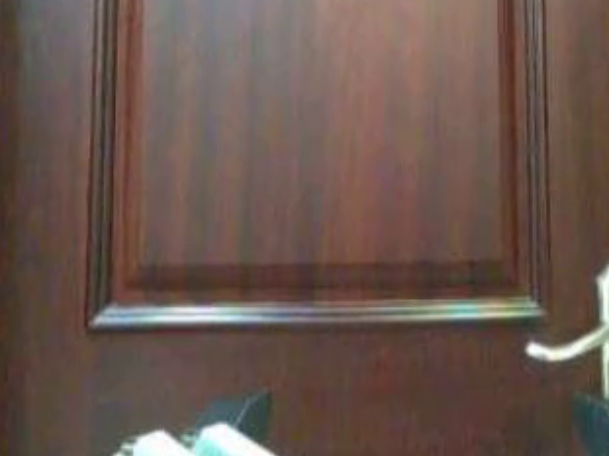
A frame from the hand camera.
| the glossy panelled door at pixel (326, 36) z-depth | 65 cm |
| distance camera to the surface at (196, 206) | 65 cm |
| the surface at (132, 398) depth from viewpoint | 65 cm |
| the surface at (457, 14) range from camera | 63 cm |
| sensor-to-surface at (106, 222) distance | 66 cm |
| camera depth of the surface at (380, 73) | 64 cm |
